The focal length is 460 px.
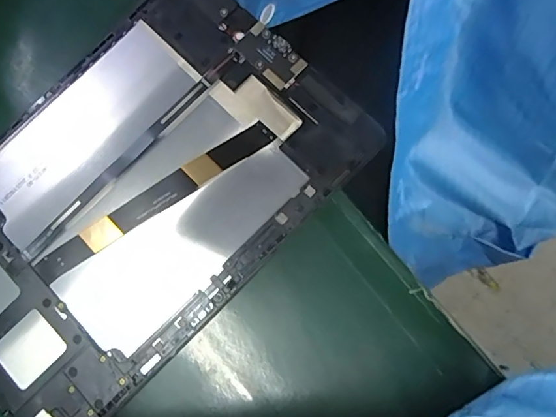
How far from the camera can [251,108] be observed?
251 millimetres

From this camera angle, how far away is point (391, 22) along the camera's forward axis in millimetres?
648

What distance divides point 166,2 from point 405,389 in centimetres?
24.5

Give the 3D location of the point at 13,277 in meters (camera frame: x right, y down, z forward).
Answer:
(-0.139, 0.037, 0.220)

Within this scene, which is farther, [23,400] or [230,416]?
[230,416]

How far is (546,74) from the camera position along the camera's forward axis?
0.266 m

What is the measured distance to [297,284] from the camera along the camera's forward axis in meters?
0.269

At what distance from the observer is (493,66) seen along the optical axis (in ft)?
0.979

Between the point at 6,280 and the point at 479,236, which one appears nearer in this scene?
the point at 6,280

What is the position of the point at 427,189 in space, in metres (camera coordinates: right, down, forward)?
(0.116, -0.016, 0.409)

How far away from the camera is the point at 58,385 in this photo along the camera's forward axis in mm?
217

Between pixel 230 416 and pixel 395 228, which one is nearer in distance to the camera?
pixel 230 416

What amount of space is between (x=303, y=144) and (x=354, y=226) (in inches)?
2.33

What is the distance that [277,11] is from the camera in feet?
1.370

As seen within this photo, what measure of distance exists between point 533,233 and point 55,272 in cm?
36.5

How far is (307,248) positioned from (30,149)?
6.49 inches

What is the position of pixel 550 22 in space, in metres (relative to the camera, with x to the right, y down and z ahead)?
(0.125, -0.089, 0.247)

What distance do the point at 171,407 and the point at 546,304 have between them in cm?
101.6

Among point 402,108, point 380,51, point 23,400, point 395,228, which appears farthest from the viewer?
point 380,51

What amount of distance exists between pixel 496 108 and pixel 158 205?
22.5 cm

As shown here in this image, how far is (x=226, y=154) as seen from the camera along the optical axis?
0.243 m

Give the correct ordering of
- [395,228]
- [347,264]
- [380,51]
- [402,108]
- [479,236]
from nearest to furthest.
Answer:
[347,264] → [402,108] → [395,228] → [479,236] → [380,51]

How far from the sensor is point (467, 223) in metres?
0.447
